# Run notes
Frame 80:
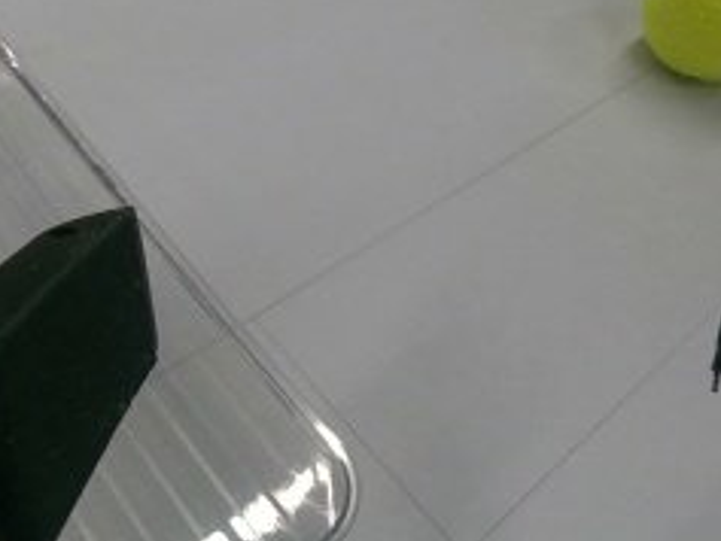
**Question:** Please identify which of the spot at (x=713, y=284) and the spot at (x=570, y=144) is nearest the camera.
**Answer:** the spot at (x=713, y=284)

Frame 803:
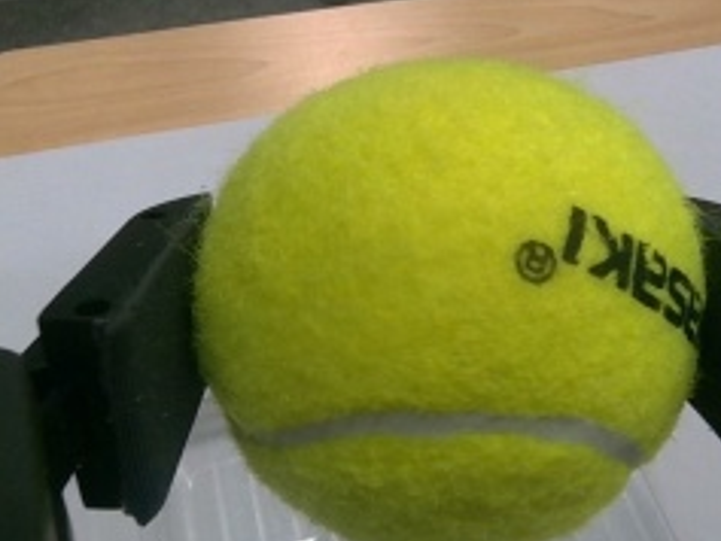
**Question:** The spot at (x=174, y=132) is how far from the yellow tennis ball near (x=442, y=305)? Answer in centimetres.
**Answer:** 25.7 centimeters

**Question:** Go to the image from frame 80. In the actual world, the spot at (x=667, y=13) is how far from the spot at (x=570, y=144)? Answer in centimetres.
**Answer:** 6.9 centimeters

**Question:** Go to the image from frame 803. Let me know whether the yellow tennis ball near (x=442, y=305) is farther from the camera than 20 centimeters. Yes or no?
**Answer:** no

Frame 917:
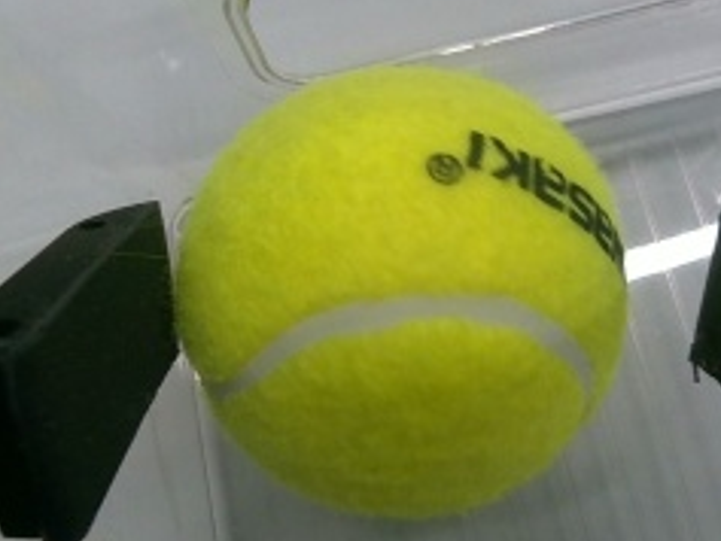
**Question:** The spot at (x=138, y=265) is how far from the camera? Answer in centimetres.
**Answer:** 8.9 centimeters

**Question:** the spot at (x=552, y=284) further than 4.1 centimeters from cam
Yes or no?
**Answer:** yes

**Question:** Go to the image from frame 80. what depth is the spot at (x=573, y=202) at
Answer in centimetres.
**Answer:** 24.1 centimeters

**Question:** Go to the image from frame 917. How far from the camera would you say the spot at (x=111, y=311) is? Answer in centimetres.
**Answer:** 8.3 centimeters

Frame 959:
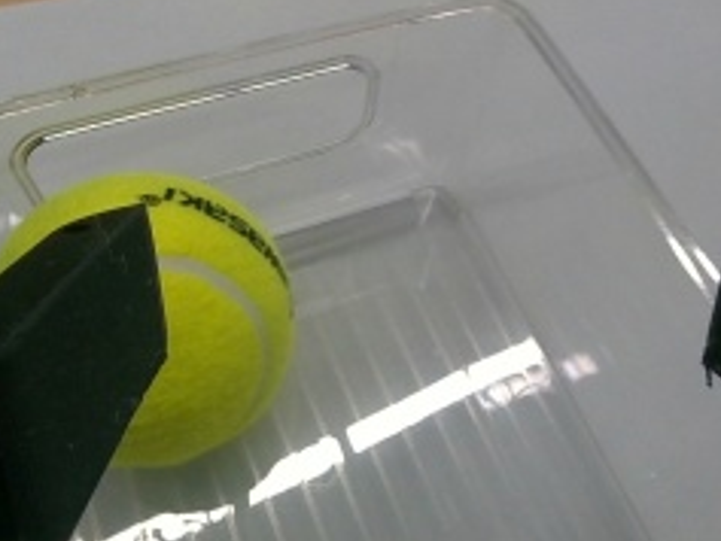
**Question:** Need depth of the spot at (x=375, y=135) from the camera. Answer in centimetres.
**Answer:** 23.1 centimeters

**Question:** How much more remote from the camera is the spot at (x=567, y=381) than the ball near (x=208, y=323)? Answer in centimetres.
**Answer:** 5.9 centimeters

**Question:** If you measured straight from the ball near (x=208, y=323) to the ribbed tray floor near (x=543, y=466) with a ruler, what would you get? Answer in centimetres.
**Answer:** 10.2 centimeters

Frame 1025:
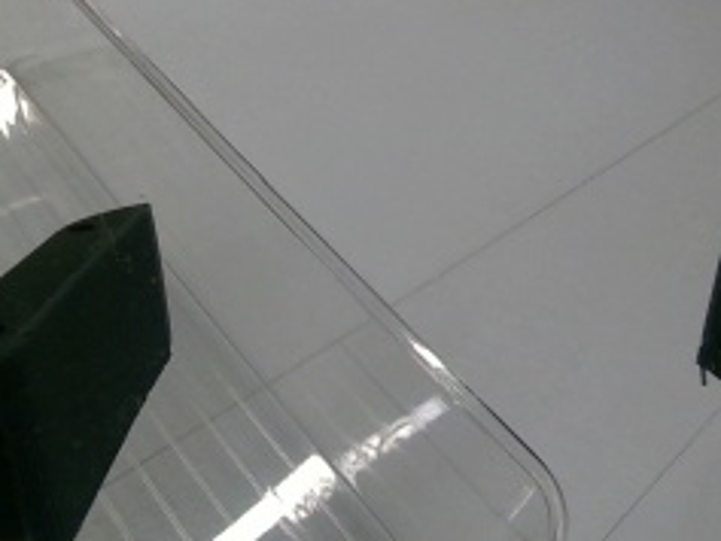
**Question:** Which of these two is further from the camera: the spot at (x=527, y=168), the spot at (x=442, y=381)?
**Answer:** the spot at (x=527, y=168)

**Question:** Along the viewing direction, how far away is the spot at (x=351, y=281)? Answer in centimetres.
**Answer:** 21.4 centimeters

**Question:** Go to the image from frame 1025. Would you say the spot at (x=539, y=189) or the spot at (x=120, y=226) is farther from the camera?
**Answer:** the spot at (x=539, y=189)

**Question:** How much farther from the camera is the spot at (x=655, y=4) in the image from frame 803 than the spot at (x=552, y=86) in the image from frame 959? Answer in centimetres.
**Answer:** 15.1 centimeters

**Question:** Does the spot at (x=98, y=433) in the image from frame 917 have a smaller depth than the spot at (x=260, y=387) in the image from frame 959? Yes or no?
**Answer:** yes

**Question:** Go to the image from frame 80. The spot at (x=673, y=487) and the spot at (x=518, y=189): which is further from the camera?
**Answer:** the spot at (x=518, y=189)

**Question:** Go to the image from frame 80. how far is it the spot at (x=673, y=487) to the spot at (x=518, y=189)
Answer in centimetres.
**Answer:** 11.5 centimeters

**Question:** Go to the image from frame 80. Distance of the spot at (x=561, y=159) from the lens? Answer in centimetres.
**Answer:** 25.5 centimeters

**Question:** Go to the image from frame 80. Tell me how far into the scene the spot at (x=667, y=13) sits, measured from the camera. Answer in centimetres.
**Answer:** 26.6 centimeters

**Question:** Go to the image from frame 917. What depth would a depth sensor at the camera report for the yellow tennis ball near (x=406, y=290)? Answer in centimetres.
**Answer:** 7.4 centimeters

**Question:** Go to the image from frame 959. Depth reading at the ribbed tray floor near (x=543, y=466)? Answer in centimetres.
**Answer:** 17.8 centimeters

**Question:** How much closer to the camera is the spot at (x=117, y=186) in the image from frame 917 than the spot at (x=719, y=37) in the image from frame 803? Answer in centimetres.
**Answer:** 22.5 centimeters

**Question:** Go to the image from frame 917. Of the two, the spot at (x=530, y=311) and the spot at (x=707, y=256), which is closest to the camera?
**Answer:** the spot at (x=530, y=311)

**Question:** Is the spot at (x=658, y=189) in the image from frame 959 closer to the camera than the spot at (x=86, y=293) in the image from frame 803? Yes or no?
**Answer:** no

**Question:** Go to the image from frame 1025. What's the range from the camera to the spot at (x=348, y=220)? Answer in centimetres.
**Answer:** 23.0 centimeters

